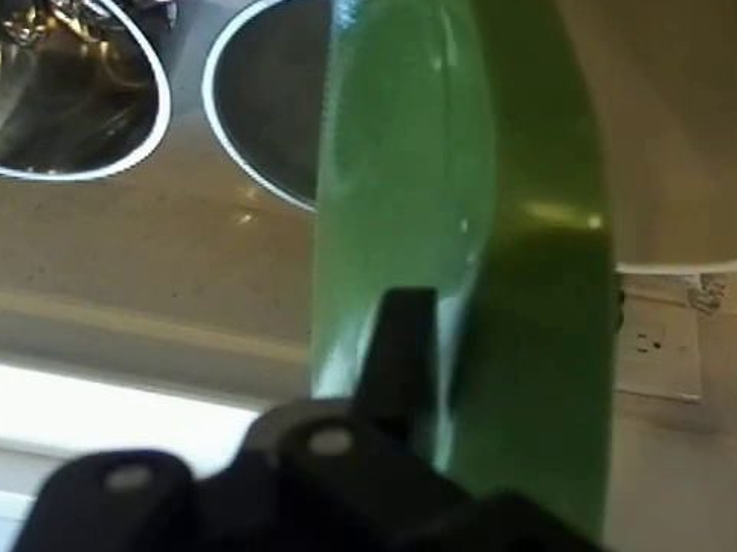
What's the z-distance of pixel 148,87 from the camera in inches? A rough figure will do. 24 in.
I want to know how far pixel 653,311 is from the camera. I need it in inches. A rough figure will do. 31 in.
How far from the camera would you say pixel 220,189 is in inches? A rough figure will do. 31 in.
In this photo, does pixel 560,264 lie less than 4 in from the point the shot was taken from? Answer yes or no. No.
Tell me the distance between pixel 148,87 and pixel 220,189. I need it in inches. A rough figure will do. 7 in.
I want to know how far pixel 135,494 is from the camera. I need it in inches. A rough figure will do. 4 in.
